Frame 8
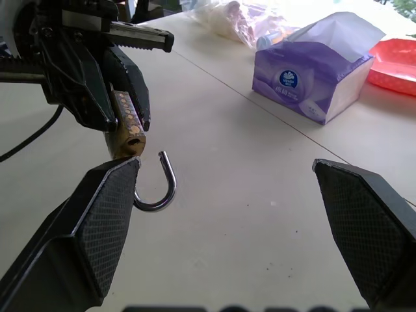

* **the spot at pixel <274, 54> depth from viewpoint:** 32 cm.
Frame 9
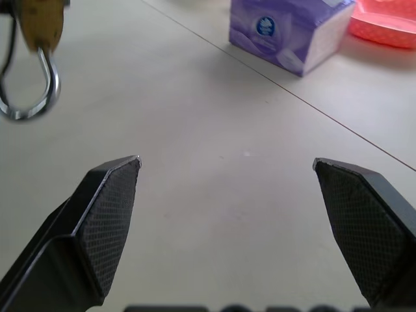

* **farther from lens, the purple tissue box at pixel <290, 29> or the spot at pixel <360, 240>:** The purple tissue box at pixel <290, 29>.
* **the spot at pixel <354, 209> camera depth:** 7 cm.
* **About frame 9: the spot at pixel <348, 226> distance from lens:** 8 cm.
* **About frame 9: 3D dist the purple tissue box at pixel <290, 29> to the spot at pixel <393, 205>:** 26 cm.
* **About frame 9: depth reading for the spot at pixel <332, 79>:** 30 cm.
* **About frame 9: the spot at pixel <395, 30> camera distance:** 32 cm.
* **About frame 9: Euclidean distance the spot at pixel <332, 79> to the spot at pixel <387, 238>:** 28 cm.
